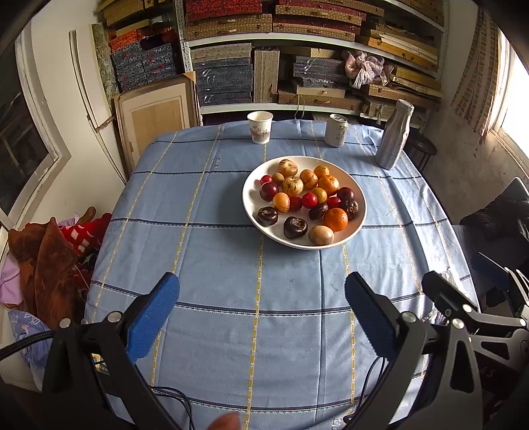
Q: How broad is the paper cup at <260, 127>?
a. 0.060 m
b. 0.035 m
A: a
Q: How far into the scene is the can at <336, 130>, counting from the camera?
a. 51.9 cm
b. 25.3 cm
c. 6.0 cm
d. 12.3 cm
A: a
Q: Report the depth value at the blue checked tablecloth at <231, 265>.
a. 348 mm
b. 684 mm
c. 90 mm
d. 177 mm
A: a
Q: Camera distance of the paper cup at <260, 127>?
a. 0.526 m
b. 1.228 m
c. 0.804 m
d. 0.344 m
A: a
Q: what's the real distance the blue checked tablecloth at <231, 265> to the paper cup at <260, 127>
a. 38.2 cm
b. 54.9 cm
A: a
